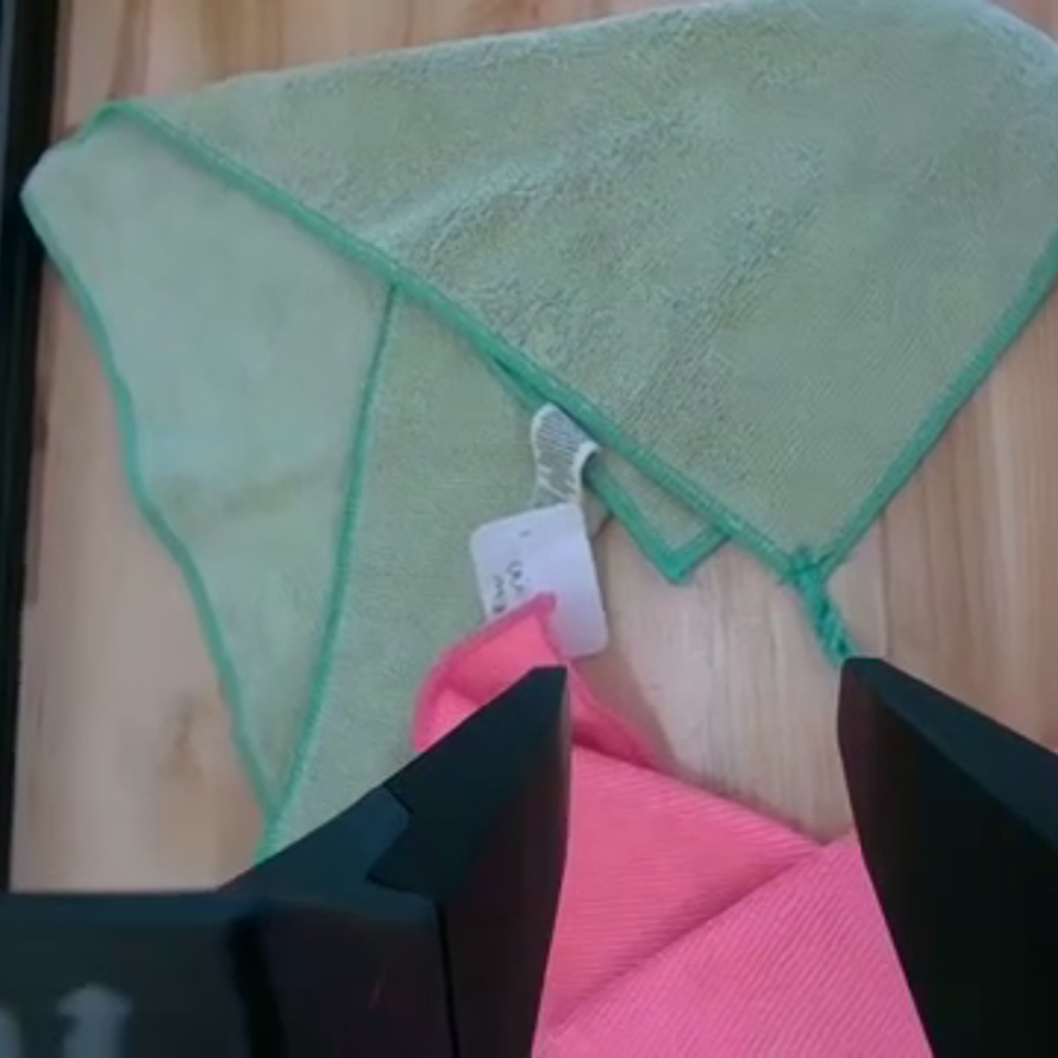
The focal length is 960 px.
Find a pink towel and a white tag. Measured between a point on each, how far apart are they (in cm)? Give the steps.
Pink towel: at (724, 956), depth ≈ 26.6 cm
White tag: at (533, 559), depth ≈ 29.5 cm
Offset across the image ≈ 12.4 cm
Depth offset = 29.5 − 26.6 = 2.9 cm
Total distance = √(offset across the image² + depth offset²) = √(12.4² + 2.9²) = 12.7 cm
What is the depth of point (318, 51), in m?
0.36
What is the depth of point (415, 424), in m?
0.32
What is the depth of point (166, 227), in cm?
36.5
